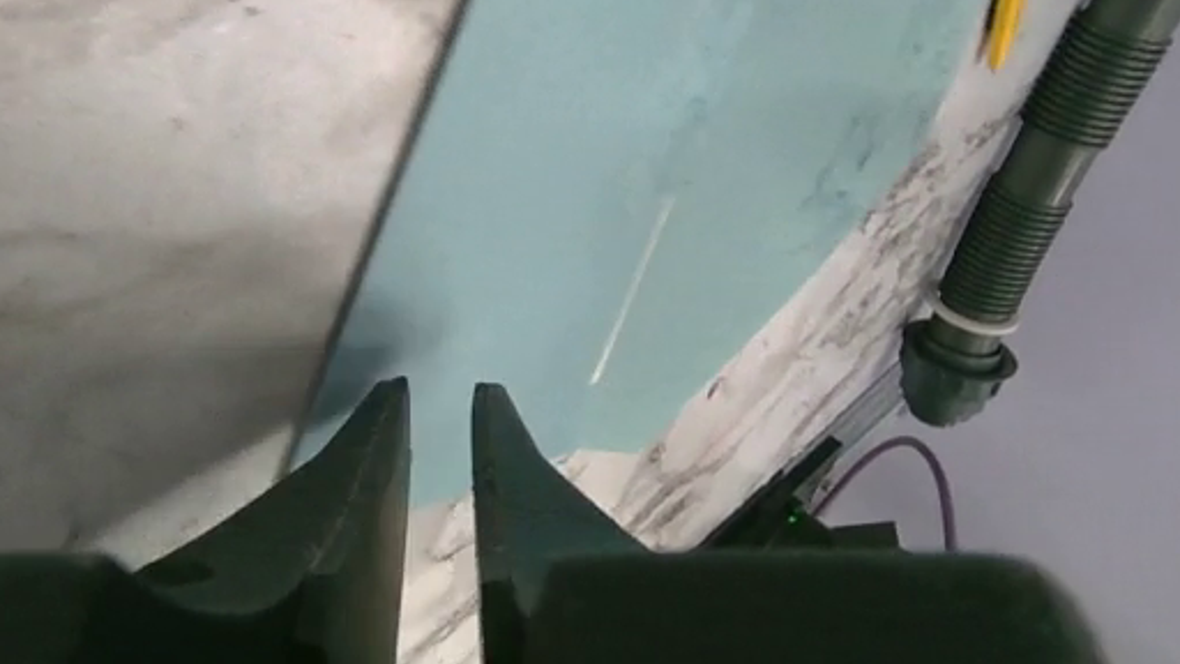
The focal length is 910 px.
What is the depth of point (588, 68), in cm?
15.3
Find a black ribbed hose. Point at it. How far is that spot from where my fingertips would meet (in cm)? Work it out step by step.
Where the fingertips would meet: pixel (441, 402), depth ≈ 14.9 cm
Black ribbed hose: pixel (1098, 70), depth ≈ 46.6 cm
Ahead = object depth − fingertip depth = 46.6 − 14.9 = 31.7 cm
Right of the fingertips ≈ 32.8 cm
Down from the fingertips ≈ -13.2 cm
Distance = √(ahead² + right² + down²) = √(31.7² + 32.8² + (-13.2)²) = 47.5 cm
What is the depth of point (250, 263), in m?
0.12
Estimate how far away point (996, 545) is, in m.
0.77
